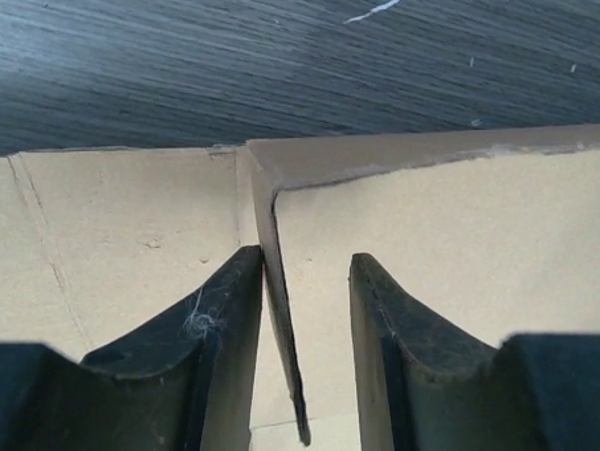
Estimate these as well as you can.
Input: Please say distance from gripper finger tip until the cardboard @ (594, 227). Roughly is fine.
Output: 15 centimetres
